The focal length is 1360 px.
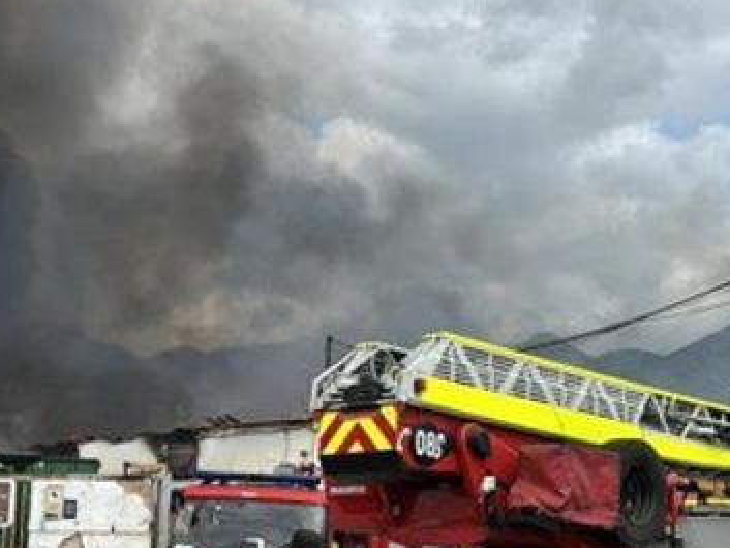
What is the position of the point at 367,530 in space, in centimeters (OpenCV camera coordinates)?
(2, 183, 968)

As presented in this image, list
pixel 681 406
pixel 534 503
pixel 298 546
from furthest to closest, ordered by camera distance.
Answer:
pixel 681 406 → pixel 534 503 → pixel 298 546

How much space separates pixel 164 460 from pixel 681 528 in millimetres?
28070

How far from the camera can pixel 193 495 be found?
14638mm

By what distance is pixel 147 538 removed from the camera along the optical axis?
9.75m

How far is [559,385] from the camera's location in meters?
10.0

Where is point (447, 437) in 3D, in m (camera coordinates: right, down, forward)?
(0.55, 1.09, 9.04)

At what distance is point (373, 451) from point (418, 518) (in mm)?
740

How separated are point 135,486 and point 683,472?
14.5 feet

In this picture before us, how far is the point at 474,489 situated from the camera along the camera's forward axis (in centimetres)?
902

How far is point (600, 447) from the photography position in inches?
379

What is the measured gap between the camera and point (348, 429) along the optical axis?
30.2ft

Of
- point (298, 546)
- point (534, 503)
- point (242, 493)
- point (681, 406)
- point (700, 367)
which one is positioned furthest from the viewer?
point (700, 367)

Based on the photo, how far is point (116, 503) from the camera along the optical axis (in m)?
9.67

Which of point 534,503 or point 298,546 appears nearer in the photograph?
point 298,546

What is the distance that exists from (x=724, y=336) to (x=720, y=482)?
39.1 m

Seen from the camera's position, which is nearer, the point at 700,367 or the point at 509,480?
the point at 509,480

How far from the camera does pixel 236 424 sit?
114 ft

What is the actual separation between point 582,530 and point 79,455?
32.6m

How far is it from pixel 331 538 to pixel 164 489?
4.21 feet

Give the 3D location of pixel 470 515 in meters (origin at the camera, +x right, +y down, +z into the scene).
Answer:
(0.71, 1.64, 9.11)

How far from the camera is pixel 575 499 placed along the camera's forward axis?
923 cm

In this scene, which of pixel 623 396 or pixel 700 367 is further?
pixel 700 367
